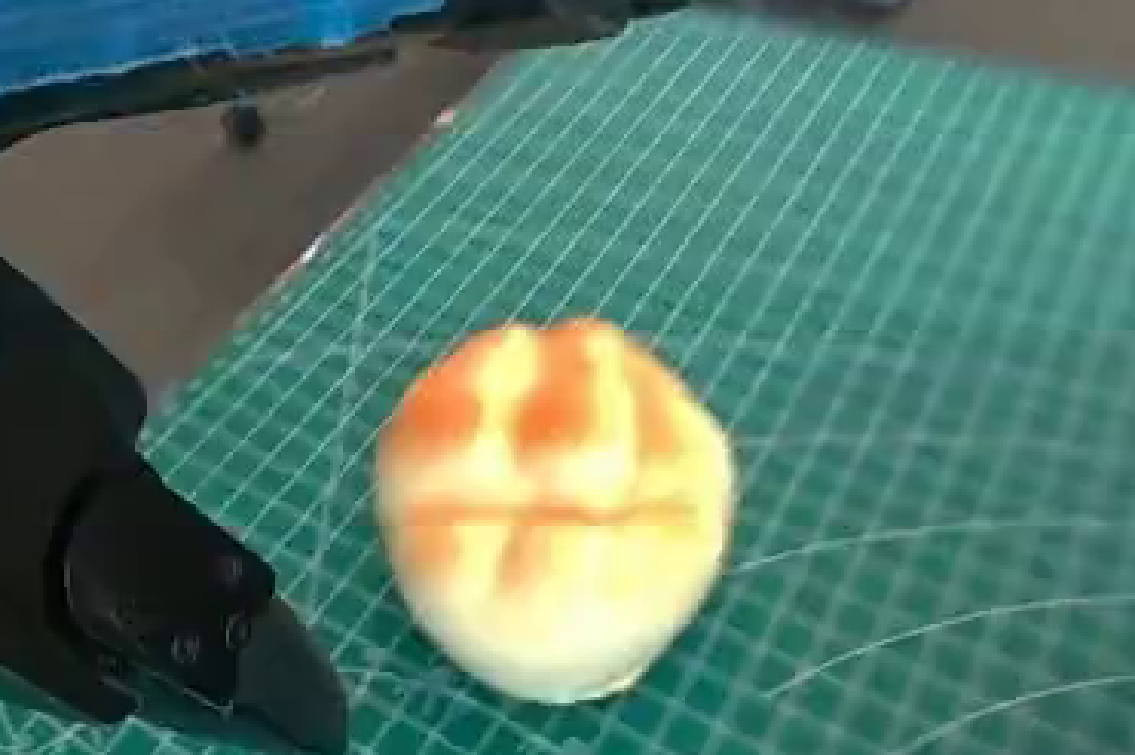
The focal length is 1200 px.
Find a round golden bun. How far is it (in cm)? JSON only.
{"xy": [555, 502], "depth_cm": 23.3}
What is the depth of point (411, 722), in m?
0.25
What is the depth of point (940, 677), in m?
0.24
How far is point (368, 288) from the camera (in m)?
0.35
